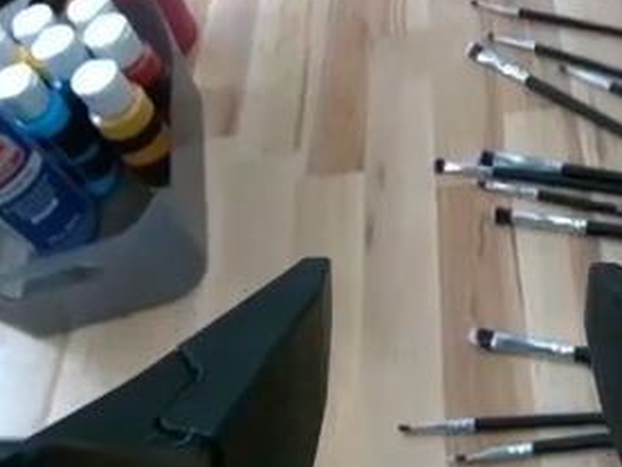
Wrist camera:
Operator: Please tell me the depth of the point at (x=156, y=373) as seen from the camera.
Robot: 74 mm
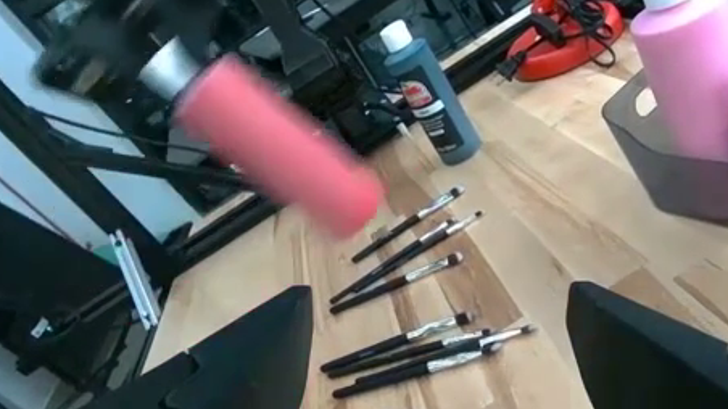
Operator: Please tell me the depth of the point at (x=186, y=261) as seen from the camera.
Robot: 816 mm
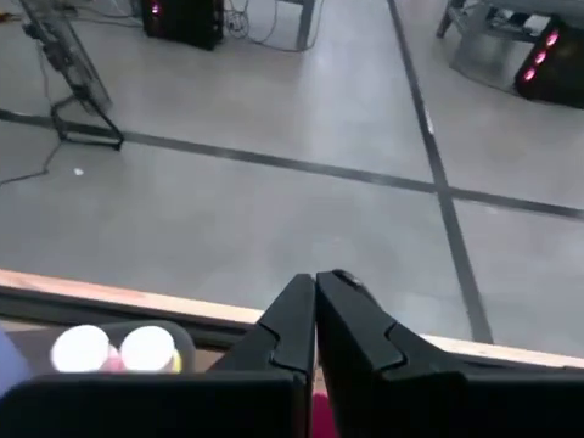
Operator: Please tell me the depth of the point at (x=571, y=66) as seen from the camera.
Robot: 2637 mm
